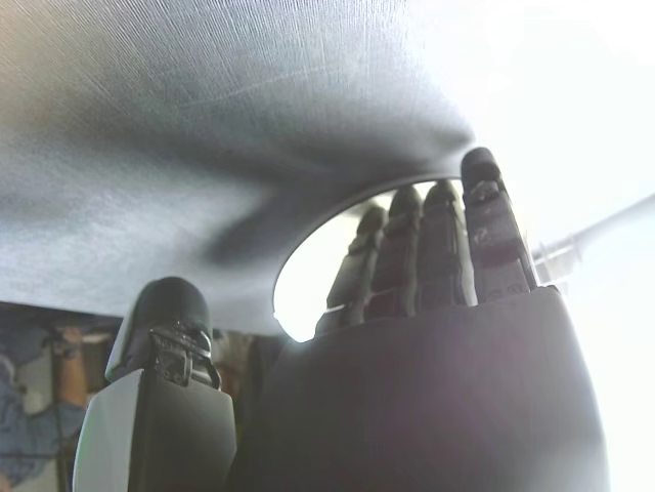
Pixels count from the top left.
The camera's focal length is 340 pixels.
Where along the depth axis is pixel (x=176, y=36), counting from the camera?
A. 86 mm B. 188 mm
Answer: A
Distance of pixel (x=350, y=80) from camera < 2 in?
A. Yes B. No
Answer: B
